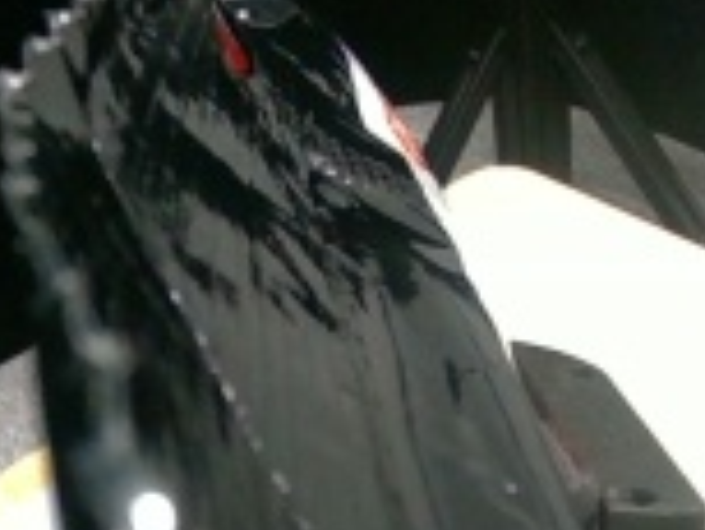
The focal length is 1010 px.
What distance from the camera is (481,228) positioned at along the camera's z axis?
42.7 centimetres

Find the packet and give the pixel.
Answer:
(320,513)

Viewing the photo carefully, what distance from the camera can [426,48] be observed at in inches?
55.72

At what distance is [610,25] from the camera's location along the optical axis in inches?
51.91

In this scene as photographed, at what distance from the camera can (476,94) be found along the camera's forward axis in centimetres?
132.6

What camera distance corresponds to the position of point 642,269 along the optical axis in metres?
0.39
